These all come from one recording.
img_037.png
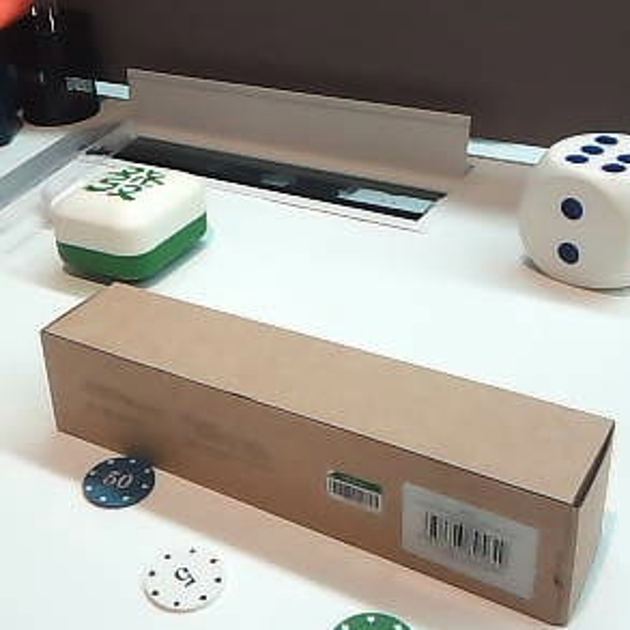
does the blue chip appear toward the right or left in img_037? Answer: left
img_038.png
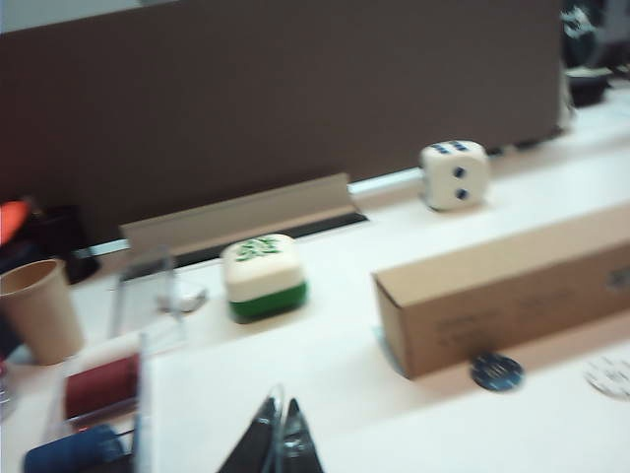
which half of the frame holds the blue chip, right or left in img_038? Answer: right
